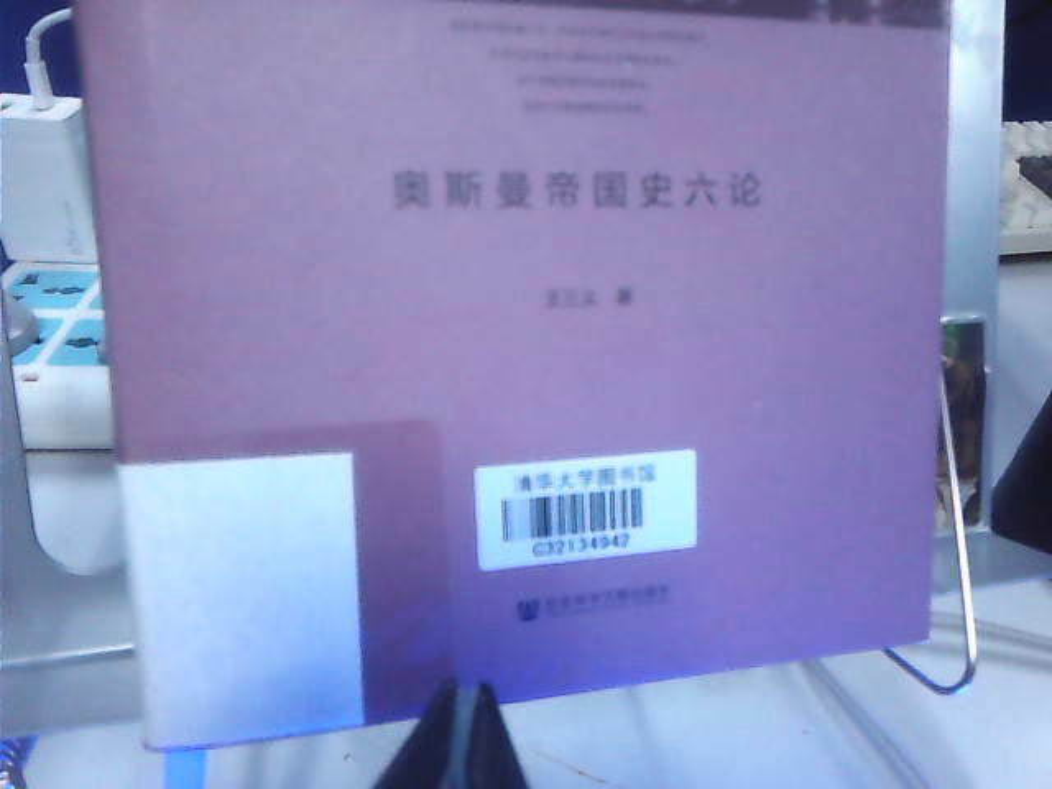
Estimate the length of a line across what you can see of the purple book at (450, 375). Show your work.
Physical size ≈ 14.7 cm
Endpoints: (112, 375), (937, 375)
Size in pixels = 937 - 112 = 825 px
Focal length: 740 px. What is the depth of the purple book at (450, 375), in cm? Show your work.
Distance = focal length × physical size / size in pixels = 740 × 14.7 / 825 = 13.2 cm
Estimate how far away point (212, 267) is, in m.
0.114
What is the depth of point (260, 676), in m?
0.122
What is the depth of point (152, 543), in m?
0.116
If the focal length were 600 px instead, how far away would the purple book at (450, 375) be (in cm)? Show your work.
Distance = focal length × physical size / size in pixels = 600 × 14.7 / 825 = 10.7 cm
